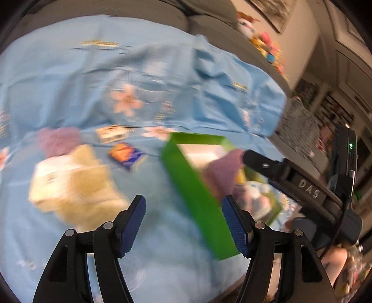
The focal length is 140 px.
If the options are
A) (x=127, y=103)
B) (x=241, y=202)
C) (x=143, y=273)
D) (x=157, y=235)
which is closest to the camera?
(x=143, y=273)

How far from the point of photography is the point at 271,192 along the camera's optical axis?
0.31 m

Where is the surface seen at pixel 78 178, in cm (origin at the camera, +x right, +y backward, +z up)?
(-15.1, -16.2, -2.7)

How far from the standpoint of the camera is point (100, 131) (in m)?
0.33

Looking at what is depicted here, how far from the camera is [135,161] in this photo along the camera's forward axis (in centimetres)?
29.2

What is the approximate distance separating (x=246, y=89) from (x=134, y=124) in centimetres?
48.7

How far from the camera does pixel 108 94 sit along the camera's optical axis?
30.7cm

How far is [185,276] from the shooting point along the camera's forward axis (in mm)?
176

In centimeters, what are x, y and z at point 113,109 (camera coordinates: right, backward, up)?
(-19.5, -34.2, 13.6)

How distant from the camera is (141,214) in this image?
10.4cm

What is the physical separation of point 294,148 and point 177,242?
1.24 meters

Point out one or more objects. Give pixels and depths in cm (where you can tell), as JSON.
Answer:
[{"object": "pale yellow cloth", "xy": [77, 184], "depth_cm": 16.2}, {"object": "purple cloth", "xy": [58, 140]}]

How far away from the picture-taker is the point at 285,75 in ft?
3.39

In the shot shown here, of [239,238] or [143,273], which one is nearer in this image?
[239,238]

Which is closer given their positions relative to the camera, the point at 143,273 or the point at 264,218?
the point at 143,273

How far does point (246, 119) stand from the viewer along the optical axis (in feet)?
2.11

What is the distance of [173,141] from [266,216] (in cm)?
28.5

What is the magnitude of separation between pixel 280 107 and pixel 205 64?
44.5cm
